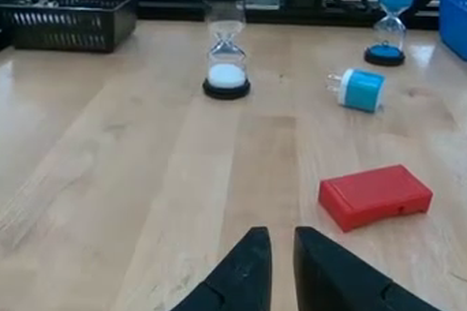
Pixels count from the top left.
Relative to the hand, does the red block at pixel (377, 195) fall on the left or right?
Right
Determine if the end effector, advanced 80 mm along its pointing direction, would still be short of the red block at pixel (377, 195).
Yep
